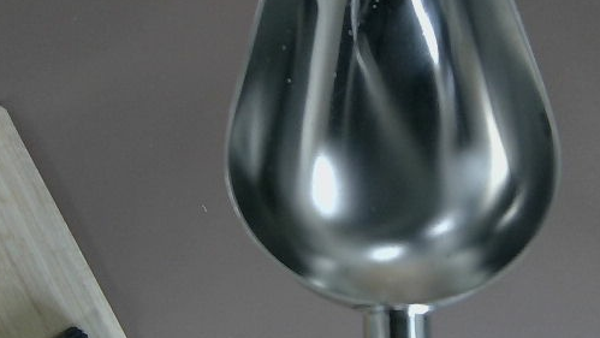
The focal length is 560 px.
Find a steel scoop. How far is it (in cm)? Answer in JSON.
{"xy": [392, 143], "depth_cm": 12.7}
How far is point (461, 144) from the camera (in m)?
0.13
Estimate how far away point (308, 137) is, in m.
0.13
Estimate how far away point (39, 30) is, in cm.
39.8
